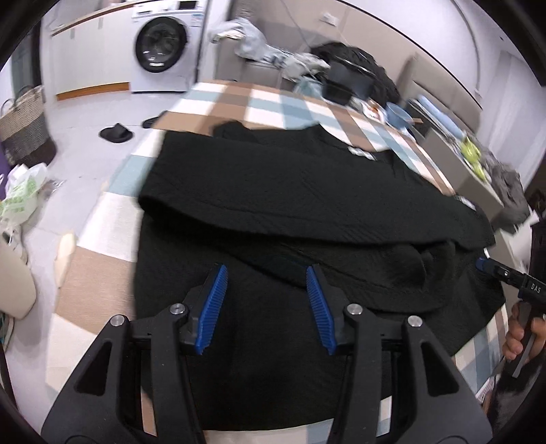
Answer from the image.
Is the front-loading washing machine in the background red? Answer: No, the washing machine is white.
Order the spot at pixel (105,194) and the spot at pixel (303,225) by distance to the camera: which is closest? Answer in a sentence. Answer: The spot at pixel (105,194) and the spot at pixel (303,225) differ in depth, and the closer of them is the spot at pixel (303,225).
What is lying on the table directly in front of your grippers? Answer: A black garment
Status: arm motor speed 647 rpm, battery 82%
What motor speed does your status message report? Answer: 647 rpm
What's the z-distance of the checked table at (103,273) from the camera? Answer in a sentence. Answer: The checked table at (103,273) has a depth from the camera of 138 mm.
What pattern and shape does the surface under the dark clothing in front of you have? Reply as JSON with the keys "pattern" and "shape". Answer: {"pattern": "checked", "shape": "rectangular"}
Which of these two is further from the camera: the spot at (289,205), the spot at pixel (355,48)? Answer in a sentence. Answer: Measured from the camera, the farther of the spot at (289,205) and the spot at pixel (355,48) is the spot at pixel (355,48).
